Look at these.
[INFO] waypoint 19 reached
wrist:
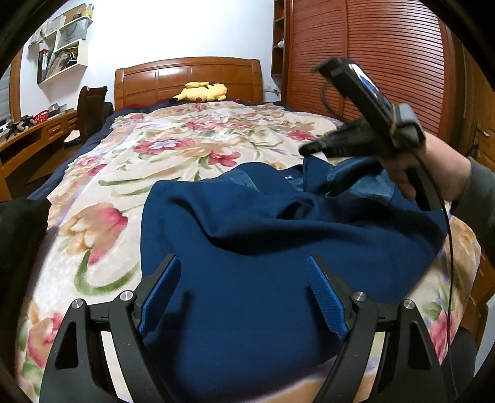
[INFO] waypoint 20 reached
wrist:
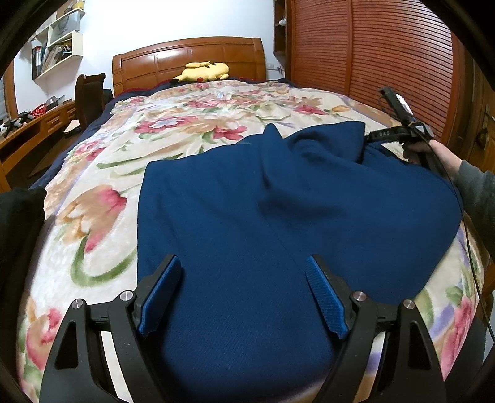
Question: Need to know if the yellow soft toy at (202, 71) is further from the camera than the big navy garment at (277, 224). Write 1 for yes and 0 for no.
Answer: 1

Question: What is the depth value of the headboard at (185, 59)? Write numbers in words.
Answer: forty-eight inches

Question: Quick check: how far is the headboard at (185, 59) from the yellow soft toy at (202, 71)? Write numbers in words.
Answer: eleven inches

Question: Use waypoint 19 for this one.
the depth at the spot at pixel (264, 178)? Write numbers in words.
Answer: thirteen inches

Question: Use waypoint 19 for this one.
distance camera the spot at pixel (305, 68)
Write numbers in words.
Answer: forty-five inches

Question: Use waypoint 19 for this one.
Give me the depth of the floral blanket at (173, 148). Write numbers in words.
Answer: twenty-one inches

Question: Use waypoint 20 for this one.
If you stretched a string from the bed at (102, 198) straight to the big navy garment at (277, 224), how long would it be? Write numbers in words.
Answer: ten inches

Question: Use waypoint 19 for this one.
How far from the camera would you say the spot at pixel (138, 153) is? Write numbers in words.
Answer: nineteen inches

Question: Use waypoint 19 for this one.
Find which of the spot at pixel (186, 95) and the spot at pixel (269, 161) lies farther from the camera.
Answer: the spot at pixel (186, 95)

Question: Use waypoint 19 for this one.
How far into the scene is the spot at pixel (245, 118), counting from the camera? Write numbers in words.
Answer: forty inches

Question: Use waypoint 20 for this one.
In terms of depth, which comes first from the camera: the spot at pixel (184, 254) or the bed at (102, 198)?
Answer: the spot at pixel (184, 254)

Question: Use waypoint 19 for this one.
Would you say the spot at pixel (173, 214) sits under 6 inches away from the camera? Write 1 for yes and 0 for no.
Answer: 0

